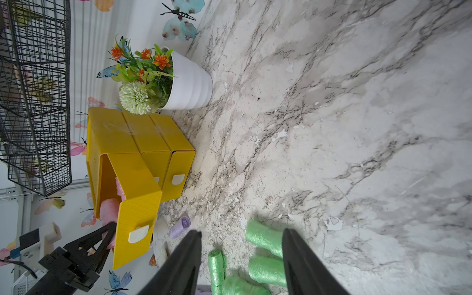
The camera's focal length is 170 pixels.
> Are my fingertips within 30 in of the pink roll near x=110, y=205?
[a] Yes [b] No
a
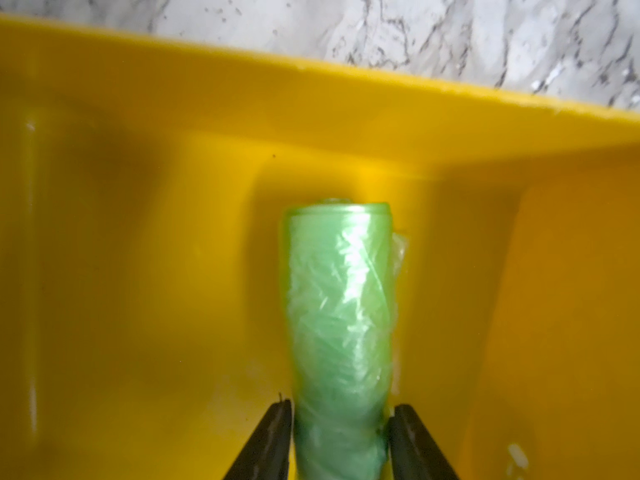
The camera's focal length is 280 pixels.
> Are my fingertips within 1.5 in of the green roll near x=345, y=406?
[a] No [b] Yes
b
